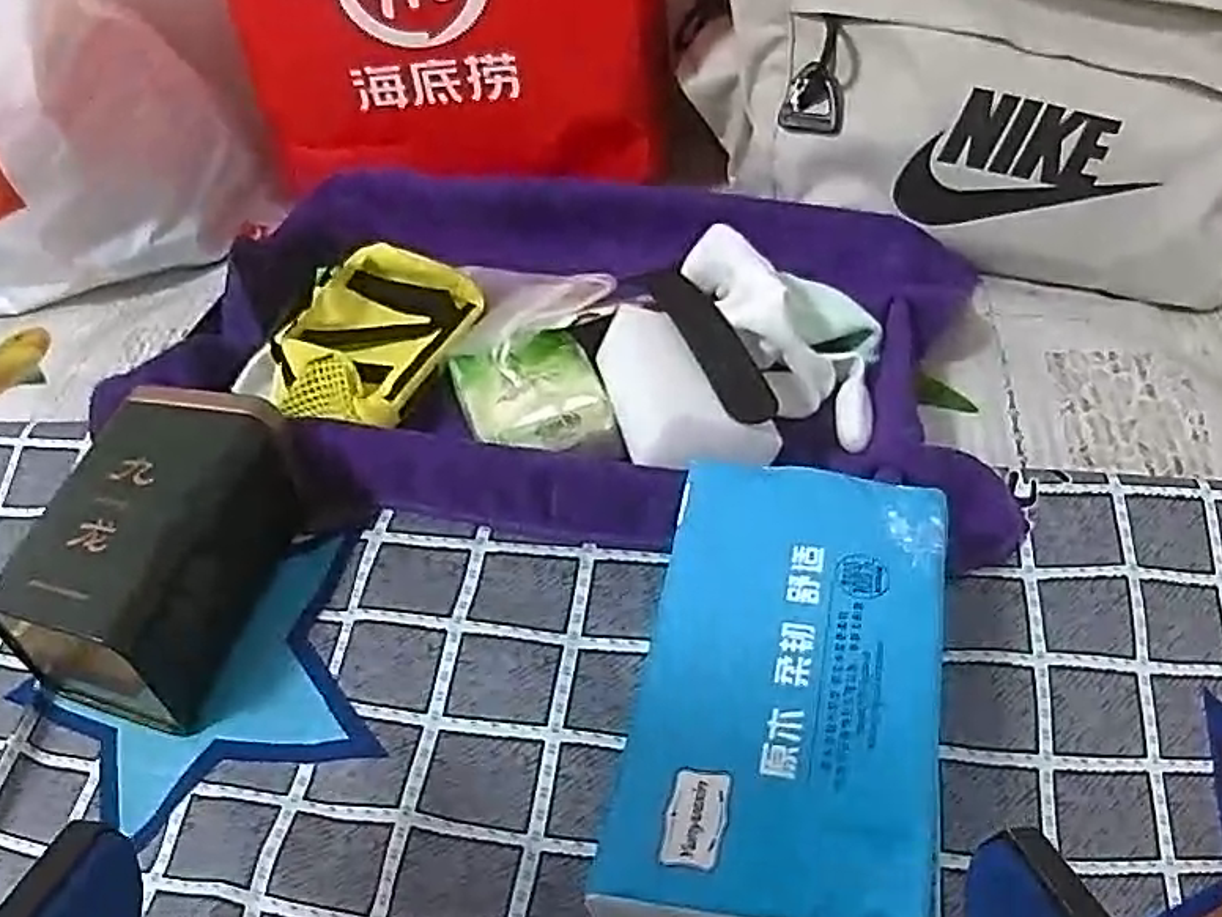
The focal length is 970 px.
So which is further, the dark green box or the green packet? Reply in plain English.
The green packet is more distant.
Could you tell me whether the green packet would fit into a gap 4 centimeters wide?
no
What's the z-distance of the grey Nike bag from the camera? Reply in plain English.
Around 39.4 centimeters.
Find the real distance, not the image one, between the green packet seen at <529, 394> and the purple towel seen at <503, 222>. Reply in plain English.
I'd say 16.8 centimeters.
